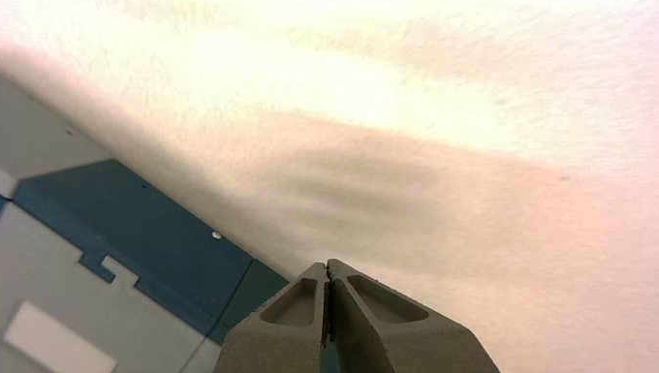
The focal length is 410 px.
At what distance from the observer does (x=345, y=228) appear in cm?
24.6

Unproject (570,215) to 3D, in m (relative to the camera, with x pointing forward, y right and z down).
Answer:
(0.241, 0.135, 0.017)

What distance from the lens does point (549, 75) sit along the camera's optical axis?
22.9cm

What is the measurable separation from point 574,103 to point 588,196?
52mm

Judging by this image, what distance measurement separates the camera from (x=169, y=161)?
243mm

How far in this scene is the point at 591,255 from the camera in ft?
0.803

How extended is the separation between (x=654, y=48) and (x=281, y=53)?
192mm

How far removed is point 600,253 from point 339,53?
0.187m

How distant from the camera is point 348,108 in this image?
23.5 centimetres

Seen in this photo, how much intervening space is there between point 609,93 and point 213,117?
215mm

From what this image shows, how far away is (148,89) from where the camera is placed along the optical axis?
23.6cm

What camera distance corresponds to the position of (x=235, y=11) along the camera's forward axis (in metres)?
0.228

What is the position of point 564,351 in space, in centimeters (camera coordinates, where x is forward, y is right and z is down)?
(25.5, 14.2, 10.1)

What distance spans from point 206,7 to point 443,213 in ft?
0.581

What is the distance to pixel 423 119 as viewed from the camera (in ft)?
0.770

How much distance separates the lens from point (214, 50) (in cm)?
23.2

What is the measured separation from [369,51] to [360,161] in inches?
2.35

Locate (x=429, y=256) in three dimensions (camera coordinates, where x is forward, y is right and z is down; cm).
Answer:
(24.7, 5.9, 4.2)
